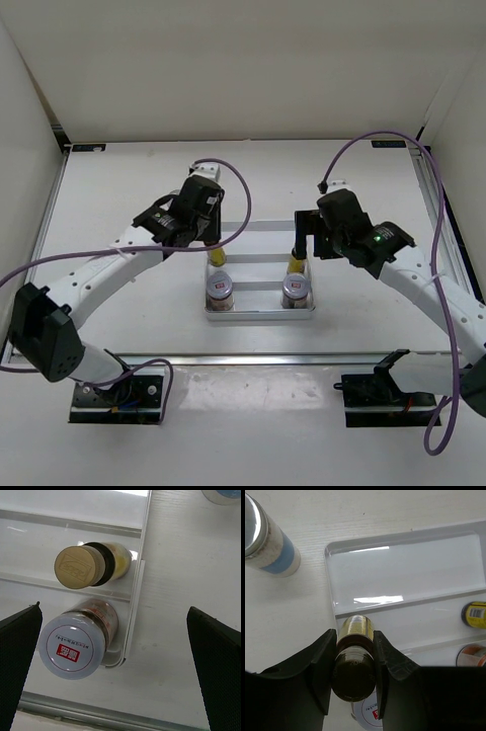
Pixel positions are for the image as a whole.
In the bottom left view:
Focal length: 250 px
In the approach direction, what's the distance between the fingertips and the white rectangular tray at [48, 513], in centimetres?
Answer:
18 cm
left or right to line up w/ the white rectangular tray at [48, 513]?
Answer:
Left
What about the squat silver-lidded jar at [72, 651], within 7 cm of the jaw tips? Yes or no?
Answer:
No
